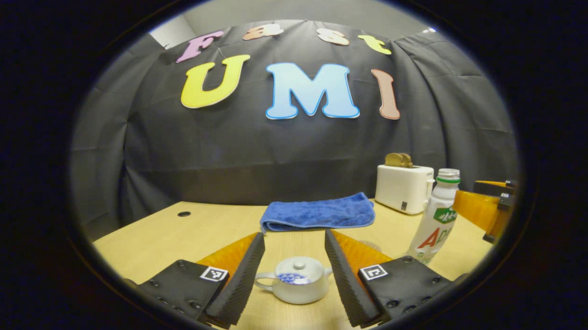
> Quick one: the point at 333,197 or the white toaster at 404,188, which is farther out from the camera?
the point at 333,197
> What depth would a depth sensor at the camera report for the folded blue towel at 319,212 (mm)? A rough figure will do.
468 mm
> Depth reading at the table at 178,236 (mm)? A rough figure will do.
310 mm
> Find the depth of the point at 348,253. Give it in mm. A rough figure will do.
93 mm
> Work out how far the point at 346,128 is from the camera's viewpoint. Give it in mm. A rough figure will do.
617 mm
